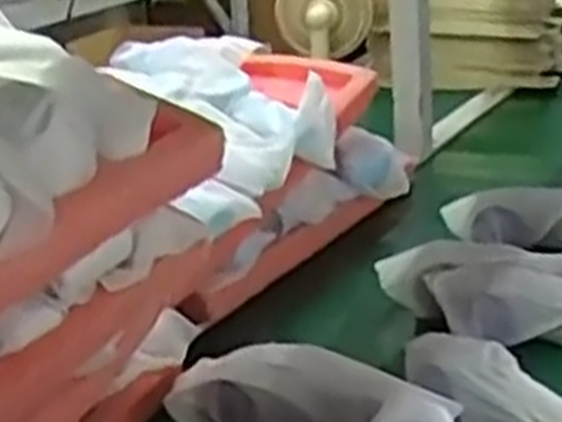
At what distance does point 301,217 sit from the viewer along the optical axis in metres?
1.06

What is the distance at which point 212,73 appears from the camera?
1.09 meters

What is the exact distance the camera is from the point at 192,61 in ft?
3.81

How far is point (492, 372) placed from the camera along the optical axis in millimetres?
731

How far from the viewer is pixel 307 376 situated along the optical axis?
752 mm

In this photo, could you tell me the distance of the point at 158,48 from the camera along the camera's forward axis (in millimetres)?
1237

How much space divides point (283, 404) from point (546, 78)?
111.2cm

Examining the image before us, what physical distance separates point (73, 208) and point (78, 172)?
0.80 inches

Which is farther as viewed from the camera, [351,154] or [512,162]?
[512,162]

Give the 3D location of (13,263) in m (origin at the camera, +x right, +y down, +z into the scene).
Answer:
(-0.138, 0.027, 0.560)

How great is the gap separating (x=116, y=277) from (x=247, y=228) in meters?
0.30

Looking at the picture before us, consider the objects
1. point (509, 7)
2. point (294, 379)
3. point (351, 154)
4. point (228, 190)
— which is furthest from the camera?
point (509, 7)

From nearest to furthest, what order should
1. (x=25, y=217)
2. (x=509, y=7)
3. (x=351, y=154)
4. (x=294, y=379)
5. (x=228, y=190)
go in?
1. (x=25, y=217)
2. (x=294, y=379)
3. (x=228, y=190)
4. (x=351, y=154)
5. (x=509, y=7)

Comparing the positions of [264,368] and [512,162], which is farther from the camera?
[512,162]

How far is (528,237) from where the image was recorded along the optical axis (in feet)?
3.49

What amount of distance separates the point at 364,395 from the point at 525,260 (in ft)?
0.87

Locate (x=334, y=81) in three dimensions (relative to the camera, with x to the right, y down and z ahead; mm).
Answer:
(58, -139, 1152)

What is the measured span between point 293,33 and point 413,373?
974mm

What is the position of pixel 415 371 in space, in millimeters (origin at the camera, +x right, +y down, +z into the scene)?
(96, 115, 765)

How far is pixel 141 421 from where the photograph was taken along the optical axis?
0.77 m

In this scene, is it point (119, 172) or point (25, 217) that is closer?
point (25, 217)

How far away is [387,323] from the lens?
3.278 ft

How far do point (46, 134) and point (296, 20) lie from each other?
1094 millimetres
